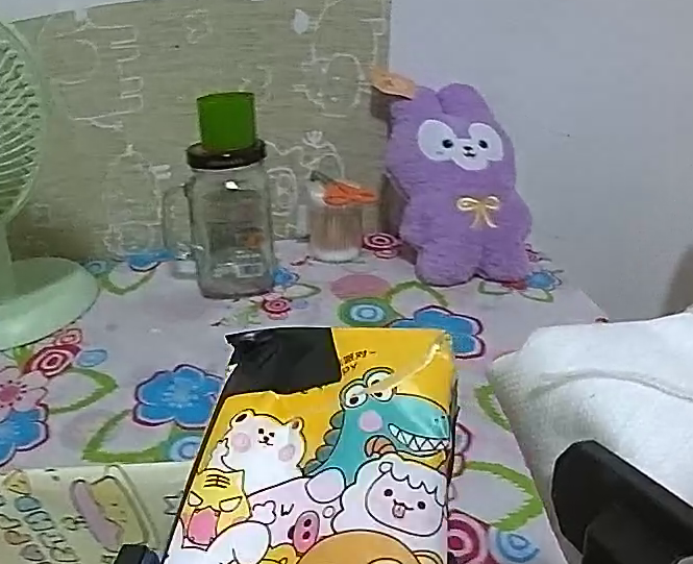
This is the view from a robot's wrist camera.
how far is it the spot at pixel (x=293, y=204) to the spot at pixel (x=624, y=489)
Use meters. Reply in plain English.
The vector from the spot at pixel (x=293, y=204) to the spot at pixel (x=624, y=489) has a length of 0.652 m.

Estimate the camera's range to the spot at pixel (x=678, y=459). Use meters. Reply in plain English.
The spot at pixel (x=678, y=459) is at a depth of 0.102 m.

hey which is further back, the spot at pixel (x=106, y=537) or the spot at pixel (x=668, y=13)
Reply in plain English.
Of the spot at pixel (x=106, y=537) and the spot at pixel (x=668, y=13), the one with the larger depth is the spot at pixel (x=668, y=13).

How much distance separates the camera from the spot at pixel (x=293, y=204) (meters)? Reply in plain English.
The z-distance from the camera to the spot at pixel (x=293, y=204) is 0.724 m.

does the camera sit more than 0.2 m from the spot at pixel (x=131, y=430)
Yep.

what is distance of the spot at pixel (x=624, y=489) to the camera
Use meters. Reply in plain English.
Relative to the camera, the spot at pixel (x=624, y=489) sits at a depth of 0.091 m.

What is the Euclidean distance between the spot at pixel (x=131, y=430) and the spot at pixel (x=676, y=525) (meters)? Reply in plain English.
The direct distance between the spot at pixel (x=131, y=430) and the spot at pixel (x=676, y=525) works out to 0.402 m.

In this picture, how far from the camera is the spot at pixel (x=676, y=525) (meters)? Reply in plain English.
Relative to the camera, the spot at pixel (x=676, y=525) sits at a depth of 0.078 m.

